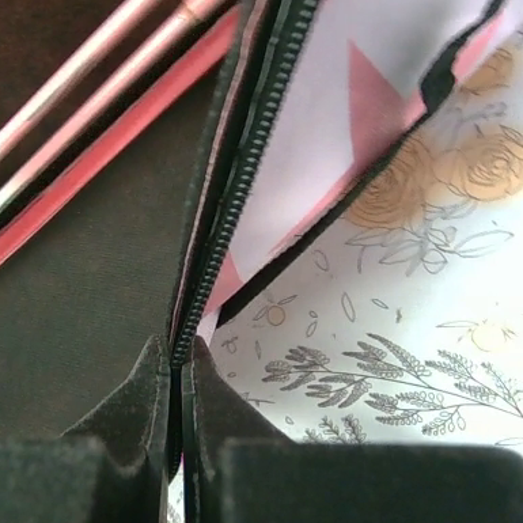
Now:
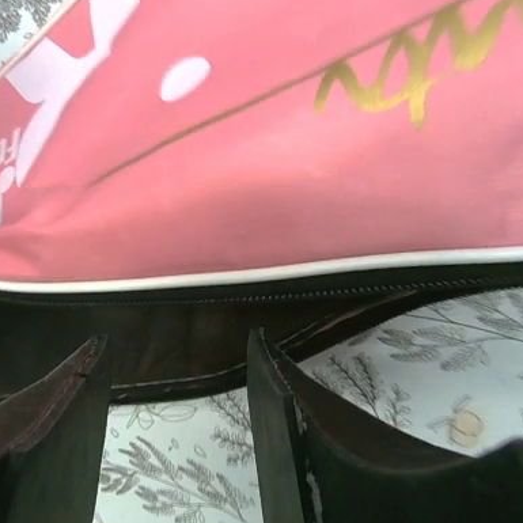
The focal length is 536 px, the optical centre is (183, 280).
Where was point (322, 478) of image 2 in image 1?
on the gripper
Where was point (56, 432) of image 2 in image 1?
on the gripper
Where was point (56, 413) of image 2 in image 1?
on the gripper
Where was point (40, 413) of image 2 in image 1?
on the gripper
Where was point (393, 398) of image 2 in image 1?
hidden
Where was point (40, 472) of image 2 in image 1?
on the gripper
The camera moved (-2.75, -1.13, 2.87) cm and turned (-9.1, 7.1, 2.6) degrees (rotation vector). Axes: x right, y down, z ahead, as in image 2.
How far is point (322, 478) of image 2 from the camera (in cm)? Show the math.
Same point in image 1: it moves with the camera, so can't triangulate
Depth by eye ~ 7.0 cm
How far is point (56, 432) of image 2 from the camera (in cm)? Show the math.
Same point in image 1: it moves with the camera, so can't triangulate
Depth by eye ~ 8.6 cm
